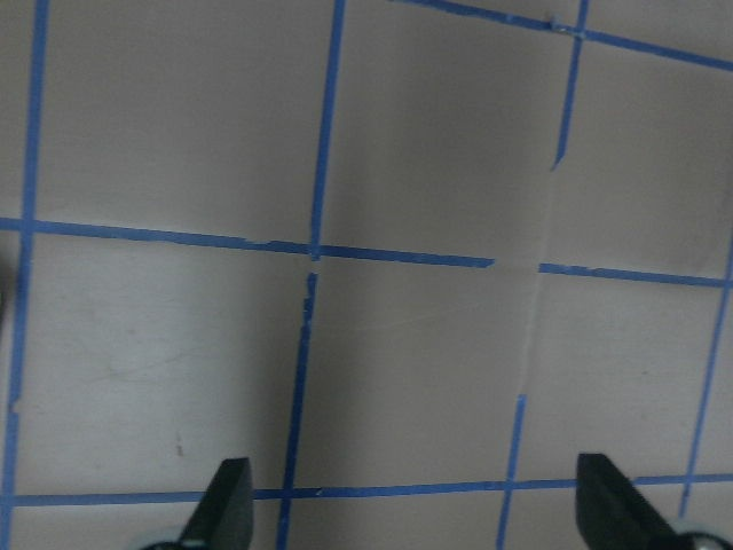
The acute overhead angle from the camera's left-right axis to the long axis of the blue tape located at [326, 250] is 5 deg.
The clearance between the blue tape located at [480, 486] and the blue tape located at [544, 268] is 22.8 cm.
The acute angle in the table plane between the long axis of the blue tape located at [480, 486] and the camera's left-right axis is 5 deg.
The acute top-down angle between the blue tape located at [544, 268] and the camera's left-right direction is 6 deg.
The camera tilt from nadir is 15 deg.
